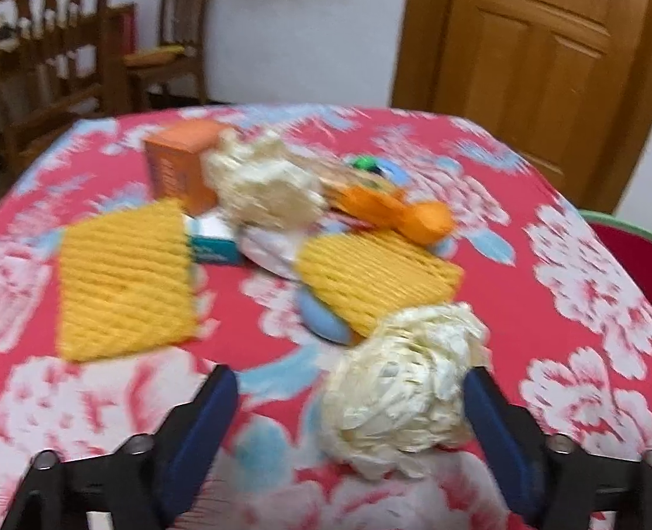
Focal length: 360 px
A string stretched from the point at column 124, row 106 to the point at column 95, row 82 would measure 0.269 meters.
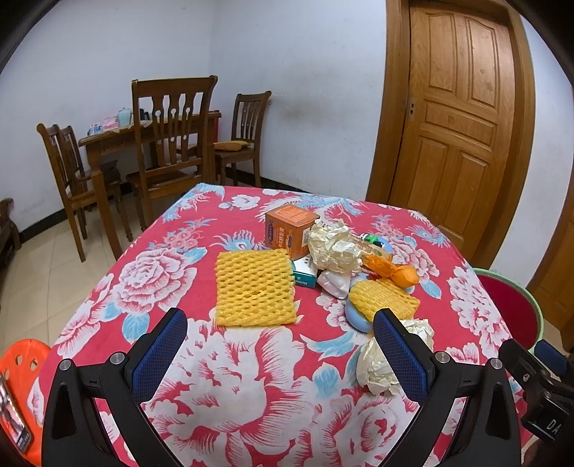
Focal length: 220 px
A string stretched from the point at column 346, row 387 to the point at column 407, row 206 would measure 1.617 meters.
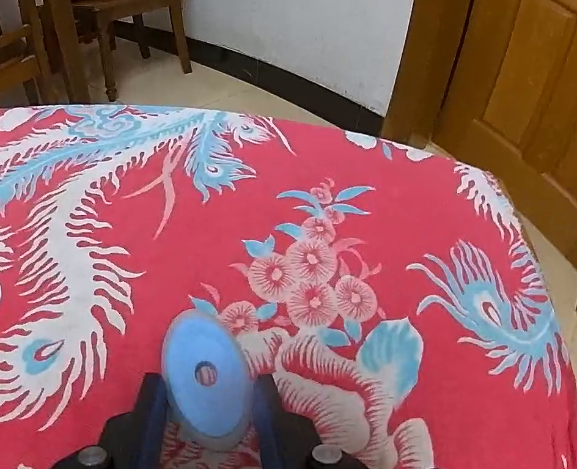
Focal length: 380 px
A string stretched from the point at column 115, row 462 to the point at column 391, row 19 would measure 1.230 meters.
